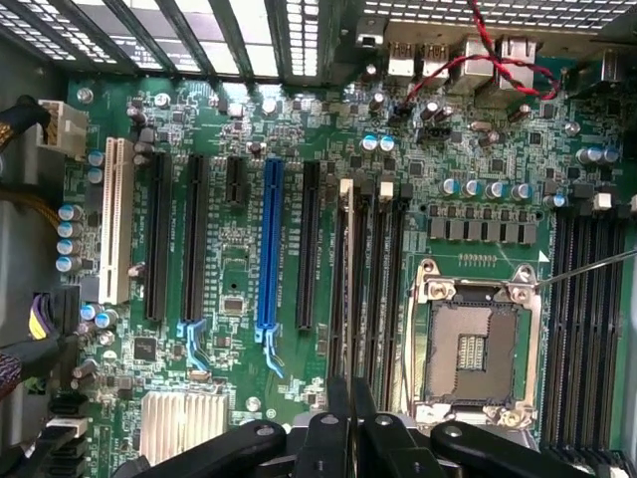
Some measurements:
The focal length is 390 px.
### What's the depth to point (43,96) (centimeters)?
20.3

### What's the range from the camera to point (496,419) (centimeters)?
22.0

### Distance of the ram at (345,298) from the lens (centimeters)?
21.5

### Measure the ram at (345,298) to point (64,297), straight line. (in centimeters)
14.7

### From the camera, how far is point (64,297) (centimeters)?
20.1

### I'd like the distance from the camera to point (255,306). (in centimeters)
21.9

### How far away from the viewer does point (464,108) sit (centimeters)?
21.9

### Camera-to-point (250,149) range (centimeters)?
21.5

